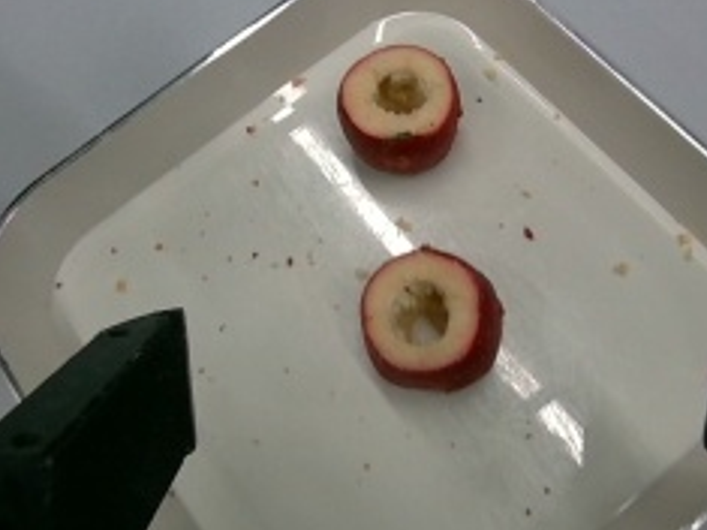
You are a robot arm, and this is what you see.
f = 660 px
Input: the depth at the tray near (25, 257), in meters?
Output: 0.17
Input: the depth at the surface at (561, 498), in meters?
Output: 0.13
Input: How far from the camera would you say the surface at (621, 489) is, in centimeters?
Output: 13
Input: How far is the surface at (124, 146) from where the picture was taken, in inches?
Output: 7
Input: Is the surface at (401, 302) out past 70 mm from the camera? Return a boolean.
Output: True
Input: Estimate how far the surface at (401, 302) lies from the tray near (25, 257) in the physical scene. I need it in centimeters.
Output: 10
